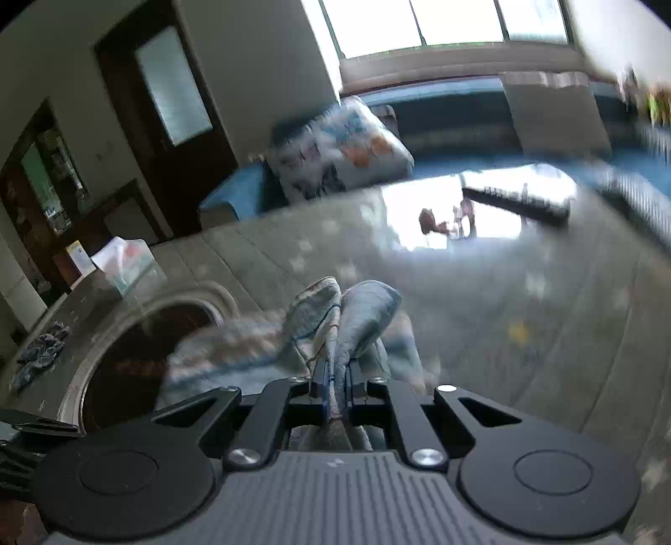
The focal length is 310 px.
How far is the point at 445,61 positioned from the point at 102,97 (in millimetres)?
2728

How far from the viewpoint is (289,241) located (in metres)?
0.450

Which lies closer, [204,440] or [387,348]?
[204,440]

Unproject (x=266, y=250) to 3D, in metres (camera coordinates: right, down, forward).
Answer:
(-0.100, -0.059, 0.453)

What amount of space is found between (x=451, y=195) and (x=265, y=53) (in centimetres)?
180.2

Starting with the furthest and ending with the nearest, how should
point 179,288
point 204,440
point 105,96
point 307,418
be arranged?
1. point 105,96
2. point 179,288
3. point 307,418
4. point 204,440

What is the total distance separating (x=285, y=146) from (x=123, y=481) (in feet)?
5.595

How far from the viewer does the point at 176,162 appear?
223.2cm

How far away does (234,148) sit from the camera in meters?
1.924

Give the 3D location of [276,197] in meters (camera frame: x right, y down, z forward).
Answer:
(-0.312, -0.494, 1.595)

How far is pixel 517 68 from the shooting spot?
5.127ft

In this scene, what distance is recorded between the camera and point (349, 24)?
1.824 metres

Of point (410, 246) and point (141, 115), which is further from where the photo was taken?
point (141, 115)

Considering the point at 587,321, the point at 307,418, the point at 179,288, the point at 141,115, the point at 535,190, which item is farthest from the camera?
the point at 141,115

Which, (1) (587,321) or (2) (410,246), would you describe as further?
(2) (410,246)

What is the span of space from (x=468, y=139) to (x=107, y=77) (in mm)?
2726

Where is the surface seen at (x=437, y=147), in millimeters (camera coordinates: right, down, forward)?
(584, -811, 1577)

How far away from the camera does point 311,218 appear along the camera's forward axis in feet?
1.623

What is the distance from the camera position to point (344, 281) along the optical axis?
1.105 feet

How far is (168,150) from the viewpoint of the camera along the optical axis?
219.6 centimetres

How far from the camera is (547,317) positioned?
217 mm

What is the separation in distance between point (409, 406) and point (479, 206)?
1.242 ft

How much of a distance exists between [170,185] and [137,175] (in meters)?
0.329
